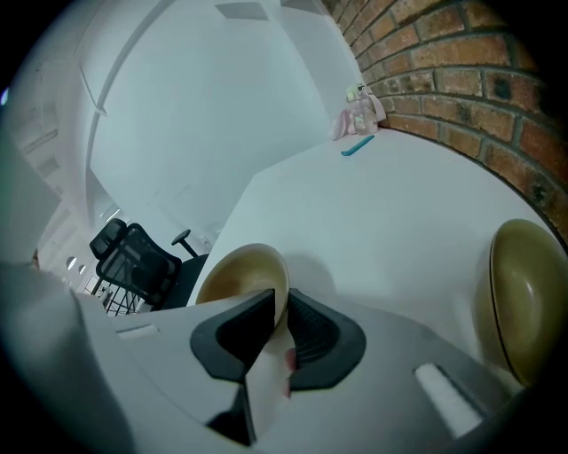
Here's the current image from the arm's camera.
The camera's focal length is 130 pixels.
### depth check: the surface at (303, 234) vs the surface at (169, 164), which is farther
The surface at (169, 164)

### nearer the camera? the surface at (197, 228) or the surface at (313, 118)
The surface at (313, 118)

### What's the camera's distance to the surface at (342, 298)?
116 mm

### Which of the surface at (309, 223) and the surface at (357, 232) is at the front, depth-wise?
The surface at (357, 232)

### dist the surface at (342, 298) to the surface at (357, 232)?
83 mm

